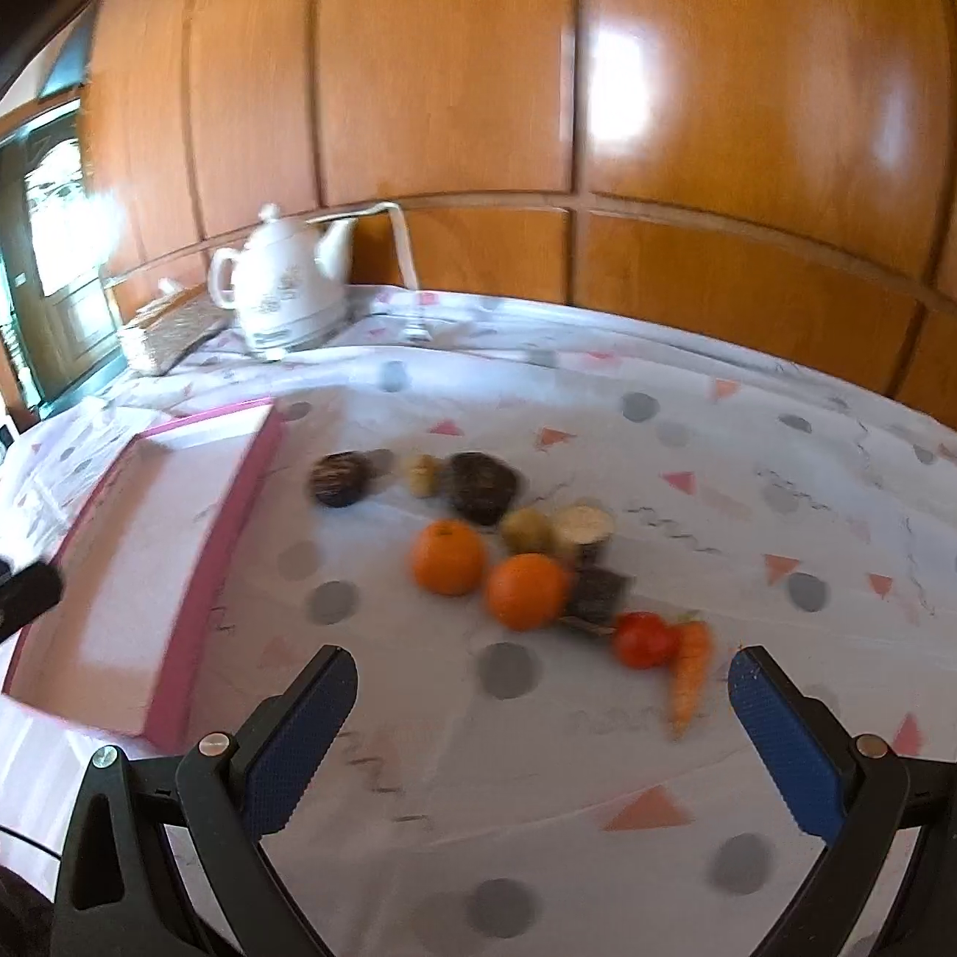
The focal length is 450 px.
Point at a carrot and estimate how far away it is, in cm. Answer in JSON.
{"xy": [696, 645], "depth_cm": 20.6}
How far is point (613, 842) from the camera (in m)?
0.149
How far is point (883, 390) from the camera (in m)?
0.391
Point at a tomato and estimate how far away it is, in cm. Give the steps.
Pixel: (643, 643)
Edge pixels: (612, 640), (679, 640)
Size in the image = 679 − 612 = 67 px
True size ≈ 3.2 cm
Depth = focal length × true size ÷ size in the image = 450 × 3.2 ÷ 67 = 21.5 cm
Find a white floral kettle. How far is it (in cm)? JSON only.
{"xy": [287, 300], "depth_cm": 43.5}
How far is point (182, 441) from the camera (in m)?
0.337
